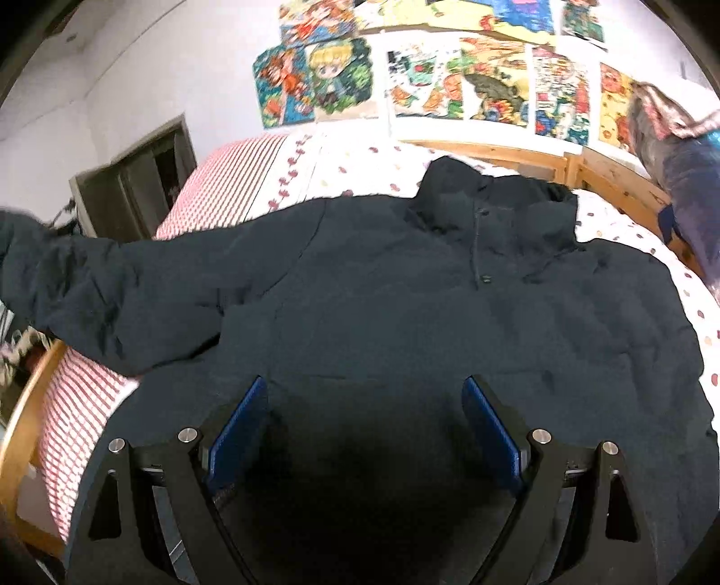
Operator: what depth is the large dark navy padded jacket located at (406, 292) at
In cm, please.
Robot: 24.2 cm.
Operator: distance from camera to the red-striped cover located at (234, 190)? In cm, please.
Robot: Depth: 37.5 cm.
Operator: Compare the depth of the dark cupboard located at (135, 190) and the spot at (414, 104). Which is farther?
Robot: The dark cupboard located at (135, 190) lies farther out.
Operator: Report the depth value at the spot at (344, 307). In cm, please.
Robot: I'd say 23.1 cm.
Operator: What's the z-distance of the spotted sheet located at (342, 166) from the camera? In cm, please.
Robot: Around 42.1 cm.
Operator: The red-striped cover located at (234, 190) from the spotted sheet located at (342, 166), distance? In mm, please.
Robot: I'd say 180 mm.
